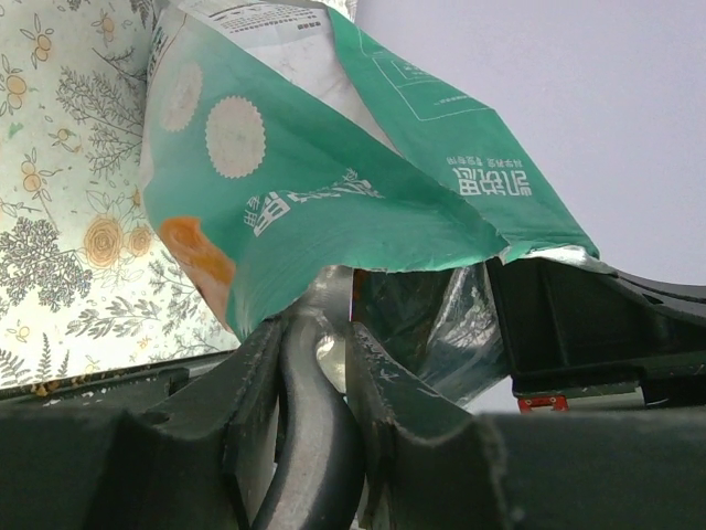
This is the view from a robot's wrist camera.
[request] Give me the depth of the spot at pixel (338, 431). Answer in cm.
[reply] About 9.2 centimeters.
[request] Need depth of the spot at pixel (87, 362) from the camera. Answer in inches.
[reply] About 14.5 inches.
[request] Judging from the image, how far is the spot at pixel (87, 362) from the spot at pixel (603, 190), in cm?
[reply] About 75.9 centimeters.
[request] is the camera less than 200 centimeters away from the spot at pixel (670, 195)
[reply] Yes.
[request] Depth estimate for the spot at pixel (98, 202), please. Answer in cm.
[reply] About 35.7 centimeters.
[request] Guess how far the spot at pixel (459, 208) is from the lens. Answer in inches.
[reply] About 7.0 inches.
